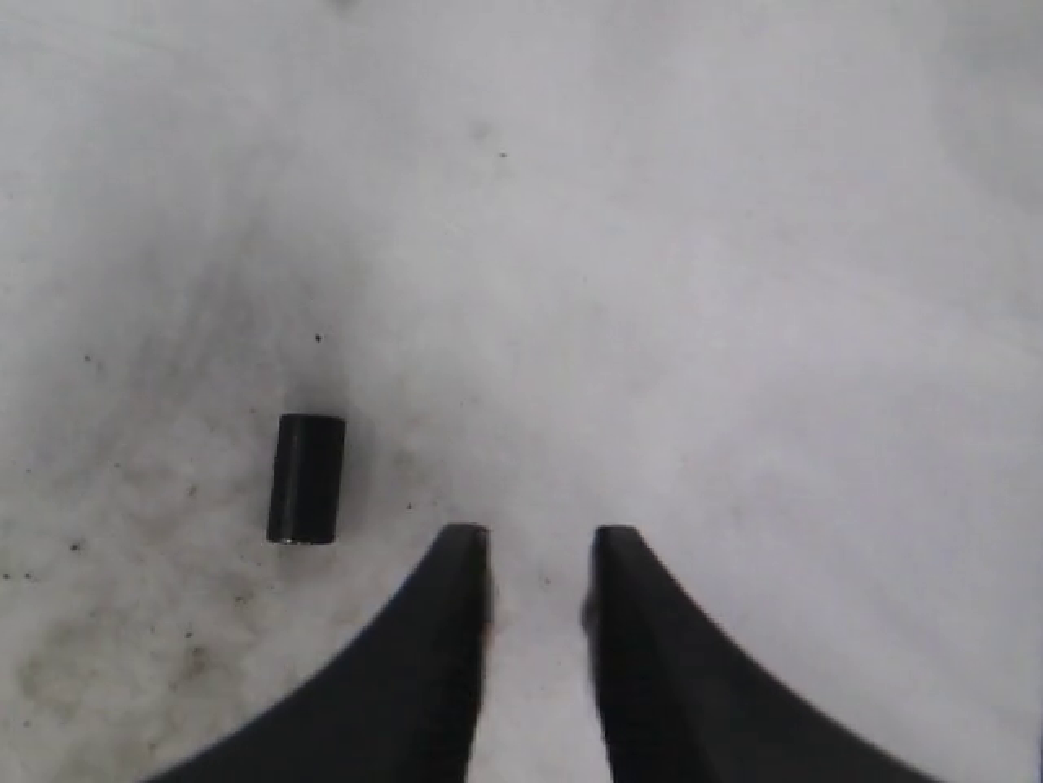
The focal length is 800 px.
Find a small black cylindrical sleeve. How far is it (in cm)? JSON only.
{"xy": [307, 475], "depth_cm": 21.2}
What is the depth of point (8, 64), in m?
0.224
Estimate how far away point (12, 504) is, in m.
0.206
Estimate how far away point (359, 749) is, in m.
0.064
